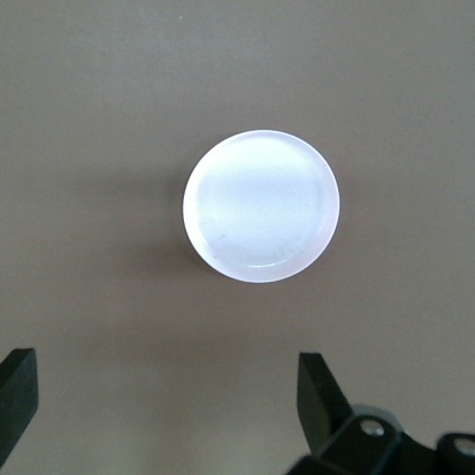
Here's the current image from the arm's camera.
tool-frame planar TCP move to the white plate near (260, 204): 86mm right and 12mm up
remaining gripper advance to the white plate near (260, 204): 377mm
